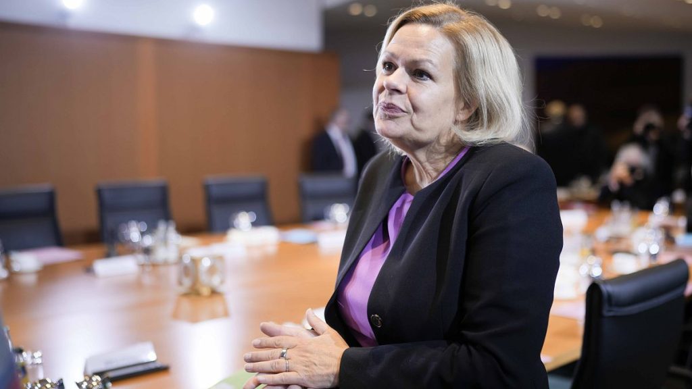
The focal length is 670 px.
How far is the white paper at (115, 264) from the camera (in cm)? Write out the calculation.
Edge pixels: (91, 269), (138, 263)
Actual span ≈ 20.8 cm
Apparent span = sqrt((138 - 91)^2 + (269 - 263)^2) = 47 px
Depth = focal length * actual span / apparent span = 670 * 20.8 / 47 = 296.5 cm
